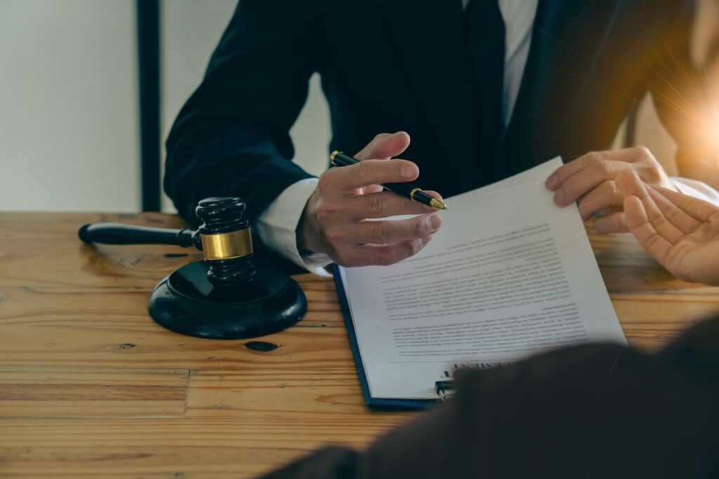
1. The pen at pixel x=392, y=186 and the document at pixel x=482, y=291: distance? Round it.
About 12 centimeters, straight-line.
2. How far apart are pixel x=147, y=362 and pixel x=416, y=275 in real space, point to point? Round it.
~25 centimeters
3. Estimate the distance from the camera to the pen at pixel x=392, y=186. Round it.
It's about 78 centimeters away.
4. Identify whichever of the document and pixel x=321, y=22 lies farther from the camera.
The more distant is pixel x=321, y=22.
